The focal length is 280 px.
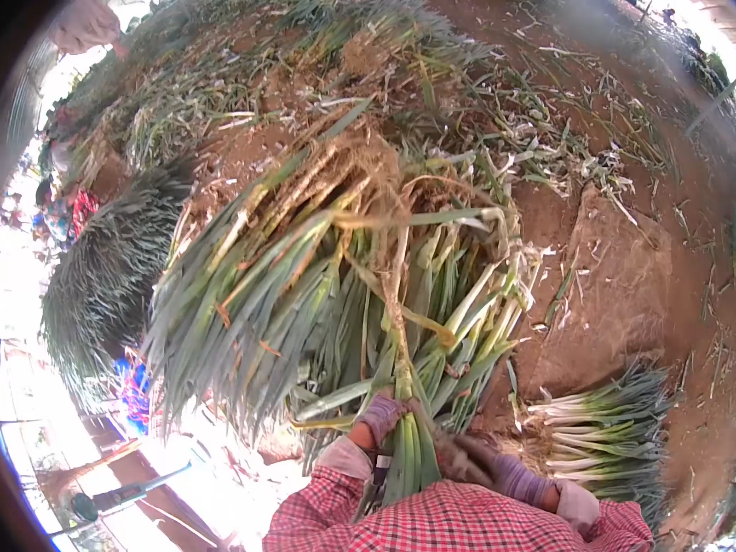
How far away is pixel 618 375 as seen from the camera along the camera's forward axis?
98.7 centimetres

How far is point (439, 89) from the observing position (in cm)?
156.4

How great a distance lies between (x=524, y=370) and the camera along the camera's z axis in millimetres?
1154

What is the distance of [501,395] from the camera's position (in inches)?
44.84

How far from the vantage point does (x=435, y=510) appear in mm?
207

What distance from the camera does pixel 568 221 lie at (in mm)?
1278

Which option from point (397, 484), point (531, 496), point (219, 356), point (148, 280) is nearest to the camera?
point (531, 496)

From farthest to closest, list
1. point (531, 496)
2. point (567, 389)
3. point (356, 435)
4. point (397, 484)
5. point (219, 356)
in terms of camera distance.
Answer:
point (567, 389) → point (219, 356) → point (356, 435) → point (397, 484) → point (531, 496)

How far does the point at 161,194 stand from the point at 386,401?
211.7cm

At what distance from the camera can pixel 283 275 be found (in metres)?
0.678

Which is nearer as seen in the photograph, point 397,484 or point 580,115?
point 397,484

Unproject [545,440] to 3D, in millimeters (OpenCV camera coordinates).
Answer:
(788, 755, 932)

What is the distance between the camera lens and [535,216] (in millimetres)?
1342

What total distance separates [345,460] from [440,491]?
0.146 metres

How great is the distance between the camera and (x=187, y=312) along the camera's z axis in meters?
0.663

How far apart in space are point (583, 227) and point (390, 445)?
1562mm

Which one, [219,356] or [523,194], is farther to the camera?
[523,194]

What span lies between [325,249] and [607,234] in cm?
163.5

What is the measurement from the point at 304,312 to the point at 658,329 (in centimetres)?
200.4

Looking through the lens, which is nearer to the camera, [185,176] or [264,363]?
[264,363]

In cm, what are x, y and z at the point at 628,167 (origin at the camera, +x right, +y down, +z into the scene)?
(193.7, -86.4, 132.3)

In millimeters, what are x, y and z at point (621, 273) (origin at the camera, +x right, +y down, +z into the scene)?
(1485, -26, 1167)

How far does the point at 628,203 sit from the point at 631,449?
5.166 ft
